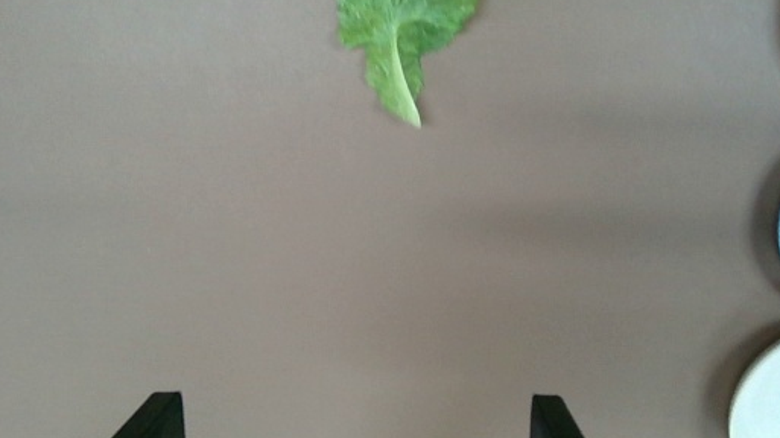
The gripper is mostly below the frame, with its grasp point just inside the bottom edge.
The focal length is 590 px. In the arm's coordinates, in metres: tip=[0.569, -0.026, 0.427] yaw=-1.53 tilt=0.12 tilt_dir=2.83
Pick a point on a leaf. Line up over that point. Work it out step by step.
Leaf: at (408, 0)
Going straight down, the gripper lands at: (401, 180)
Error right in the image ≈ 0.009 m
Error up in the image ≈ 0.167 m
Image right, in the arm's axes = (cos(yaw), sin(yaw)) = (cos(-1.53), sin(-1.53)) = (0.041, -0.999)
Image up, in the arm's axes = (-sin(yaw), cos(yaw)) = (0.999, 0.041)
Move = error right * image right + error up * image up = 0.009 * (0.041, -0.999) + 0.167 * (0.999, 0.041) = (0.167, -0.002) m
Target = tip + move = (0.569, -0.026) + (0.167, -0.002) = (0.736, -0.028) m
Distance to move = sqrt(0.167^2 + (-0.002)^2) = 0.167 m
Lined up already (within 0.02 m)? 0.167 >= 0.02, so no
